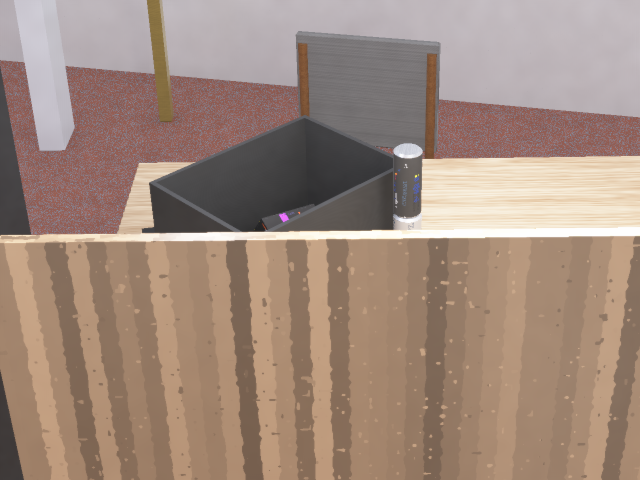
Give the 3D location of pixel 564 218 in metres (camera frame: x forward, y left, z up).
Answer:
(2.511, -0.518, 0.046)

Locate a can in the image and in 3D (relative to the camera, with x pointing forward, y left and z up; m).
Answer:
(407, 180), at (2.152, -0.159, 0.108)

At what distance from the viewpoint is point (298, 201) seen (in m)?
2.541

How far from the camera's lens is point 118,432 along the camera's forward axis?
5.814ft

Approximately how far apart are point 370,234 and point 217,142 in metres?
3.174

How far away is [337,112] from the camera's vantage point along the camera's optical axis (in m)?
3.526

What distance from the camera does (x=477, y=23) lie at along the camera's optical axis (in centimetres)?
476.6

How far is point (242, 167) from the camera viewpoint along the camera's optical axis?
93.85 inches

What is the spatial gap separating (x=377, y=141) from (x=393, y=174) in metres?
1.383

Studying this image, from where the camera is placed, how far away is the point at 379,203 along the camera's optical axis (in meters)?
2.260

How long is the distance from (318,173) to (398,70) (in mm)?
999

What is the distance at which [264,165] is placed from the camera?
2.426 metres

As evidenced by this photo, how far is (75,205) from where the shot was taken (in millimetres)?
4312

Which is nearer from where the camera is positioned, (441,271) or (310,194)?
(441,271)

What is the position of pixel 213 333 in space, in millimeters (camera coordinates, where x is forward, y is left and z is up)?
(1671, 150, -132)

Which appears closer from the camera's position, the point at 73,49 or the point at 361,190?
the point at 361,190

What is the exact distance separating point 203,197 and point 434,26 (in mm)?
2693
